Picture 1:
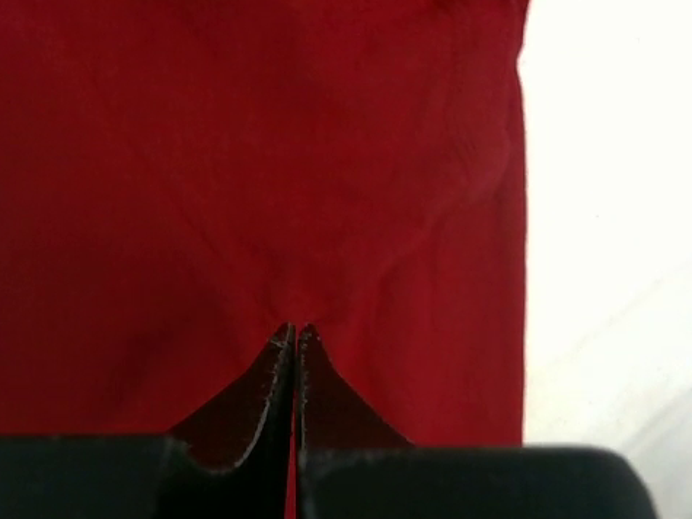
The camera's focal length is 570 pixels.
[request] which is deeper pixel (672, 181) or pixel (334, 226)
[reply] Pixel (672, 181)
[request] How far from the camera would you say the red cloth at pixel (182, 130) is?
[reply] 17.5 centimeters
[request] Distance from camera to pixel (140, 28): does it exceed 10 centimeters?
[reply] Yes
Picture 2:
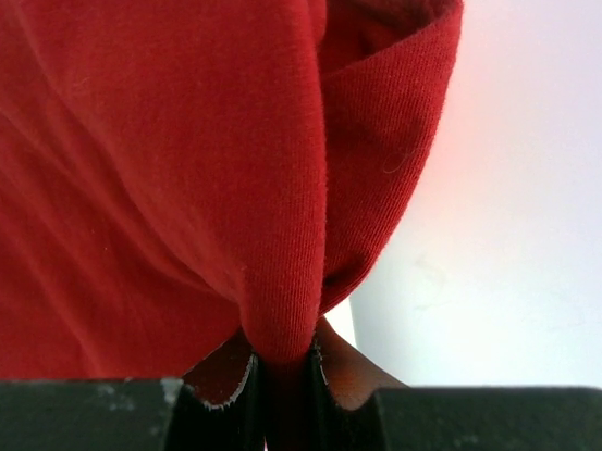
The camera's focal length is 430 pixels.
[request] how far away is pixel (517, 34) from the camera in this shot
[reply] 34.9 centimeters
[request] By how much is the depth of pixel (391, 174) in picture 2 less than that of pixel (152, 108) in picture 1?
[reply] 4.7 centimeters
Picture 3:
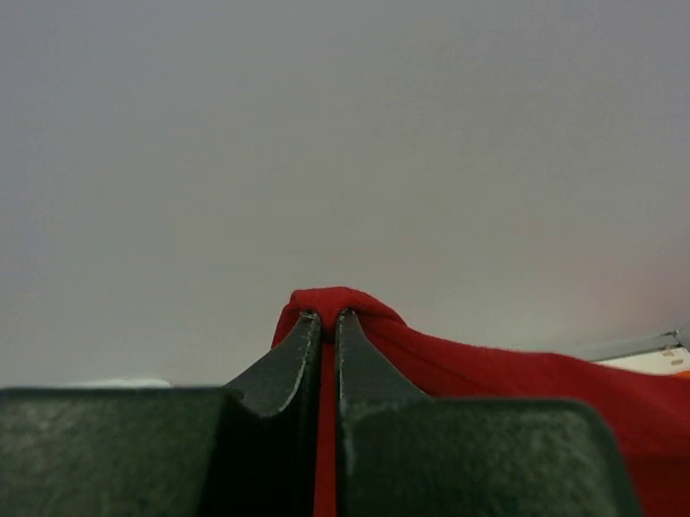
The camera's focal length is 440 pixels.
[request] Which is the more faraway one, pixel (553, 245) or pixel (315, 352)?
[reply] Pixel (553, 245)
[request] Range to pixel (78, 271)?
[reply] 37.9 centimeters
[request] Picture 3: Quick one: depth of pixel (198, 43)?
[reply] 27.5 centimeters
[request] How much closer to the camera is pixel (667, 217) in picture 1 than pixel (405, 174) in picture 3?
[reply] 9.6 centimeters
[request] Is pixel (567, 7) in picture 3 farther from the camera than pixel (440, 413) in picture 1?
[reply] Yes
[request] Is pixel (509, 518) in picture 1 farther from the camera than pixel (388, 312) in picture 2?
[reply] No
